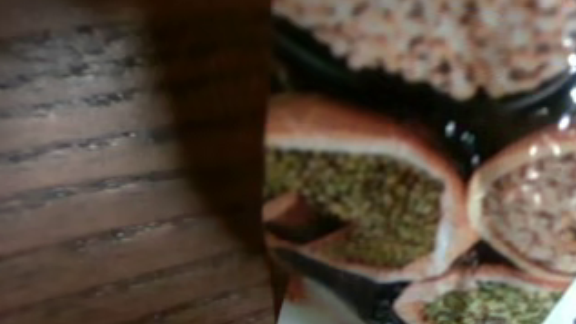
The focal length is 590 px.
Query: Under 4 centimeters from the camera, the spot at (x=451, y=275)? Reply YES or NO.
Result: NO
Query: Can you estimate how far the spot at (x=451, y=275) is from the spot at (x=522, y=90) (cm)?
Result: 2.2
Query: Please report the distance between the lens and the spot at (x=311, y=252). (in cm)
Result: 6.4
Query: The spot at (x=139, y=24) is how far from the spot at (x=191, y=272) (cm)?
Result: 2.7
Query: I'd like the distance from the camera to the spot at (x=522, y=90). (in cm)
Result: 5.4
Query: How far does the spot at (x=191, y=133) lie from the point of view of this shot (cm)?
Result: 6.3
Query: I'd like the distance from the camera to the spot at (x=191, y=272). (in cm)
Result: 6.8
